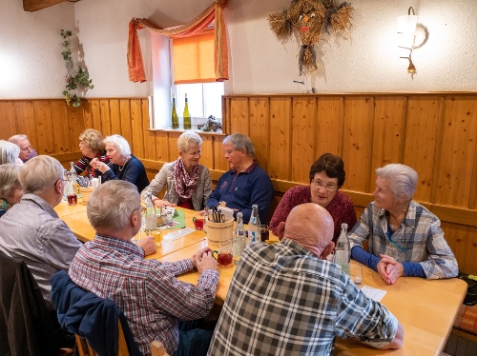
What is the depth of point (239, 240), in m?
2.109
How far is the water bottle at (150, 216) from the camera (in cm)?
254.9
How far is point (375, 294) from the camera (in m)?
1.719
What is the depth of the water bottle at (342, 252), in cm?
189.2
